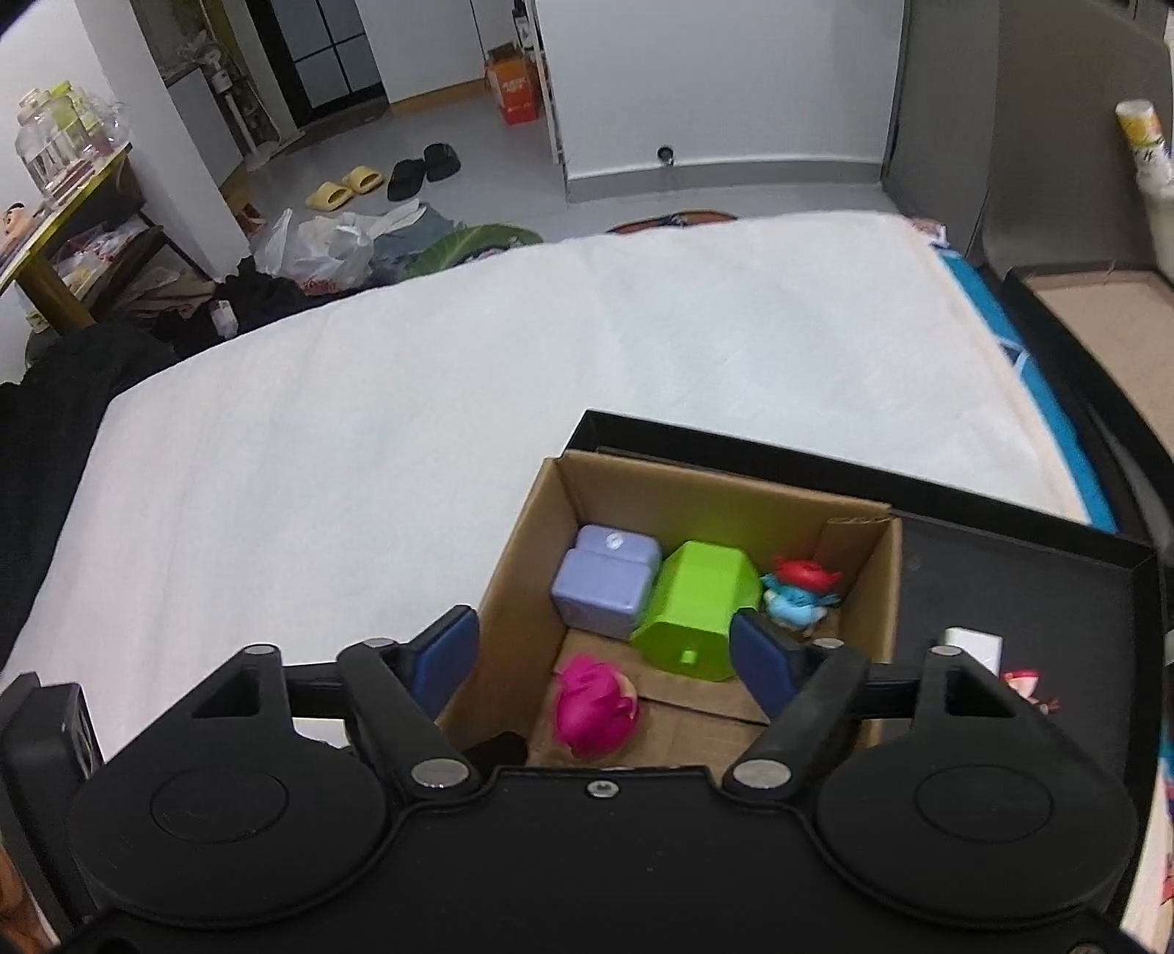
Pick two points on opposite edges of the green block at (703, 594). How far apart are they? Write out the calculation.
Real span ≈ 6.5 cm
Endpoints: (675, 673), (722, 545)
Span in the image = sqrt((722 - 675)^2 + (673 - 545)^2) = 136 px
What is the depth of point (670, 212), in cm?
123.4
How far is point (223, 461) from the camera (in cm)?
39.3
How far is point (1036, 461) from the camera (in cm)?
28.9
